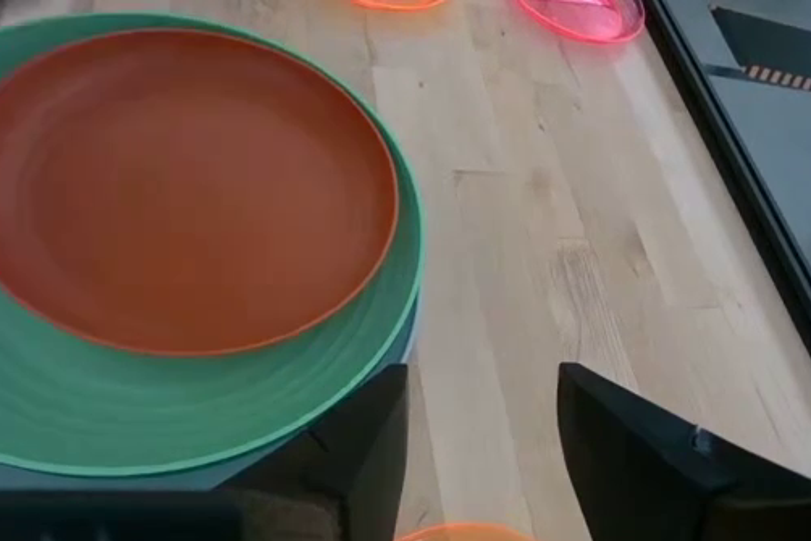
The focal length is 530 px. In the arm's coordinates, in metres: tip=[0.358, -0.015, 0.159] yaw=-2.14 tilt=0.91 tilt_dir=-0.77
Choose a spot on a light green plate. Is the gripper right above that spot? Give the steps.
Light green plate: at (235, 396)
Going straight down, the gripper lands at: (365, 501)
Gap right in the picture ~ -0.063 m
Gap up in the picture ~ 0.034 m
Picture right, in the arm's axes = (cos(yaw), sin(yaw)) = (cos(-2.14), sin(-2.14)) = (-0.539, -0.842)
Picture up, in the arm's axes = (-sin(yaw), cos(yaw)) = (0.842, -0.539)
Move = gap right * picture right + gap up * picture up = -0.063 * (-0.539, -0.842) + 0.034 * (0.842, -0.539) = (0.063, 0.035) m
Target = tip + move = (0.358, -0.015) + (0.063, 0.035) = (0.421, 0.020) m
Length of the move = sqrt(0.063**2 + 0.035**2) = 0.072 m
Lined up (within 0.02 m)? 0.072 >= 0.02, so no
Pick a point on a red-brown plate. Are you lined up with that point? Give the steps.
Red-brown plate: at (176, 184)
Going straight down, the gripper lands at: (365, 501)
Gap right in the picture ~ -0.107 m
Gap up in the picture ~ 0.132 m
Picture right, in the arm's axes = (cos(yaw), sin(yaw)) = (cos(-2.14), sin(-2.14)) = (-0.539, -0.842)
Picture up, in the arm's axes = (-sin(yaw), cos(yaw)) = (0.842, -0.539)
Move = gap right * picture right + gap up * picture up = -0.107 * (-0.539, -0.842) + 0.132 * (0.842, -0.539) = (0.169, 0.019) m
Target = tip + move = (0.358, -0.015) + (0.169, 0.019) = (0.527, 0.004) m
Length of the move = sqrt(0.169**2 + 0.019**2) = 0.170 m
Lined up (within 0.02 m)? 0.170 >= 0.02, so no
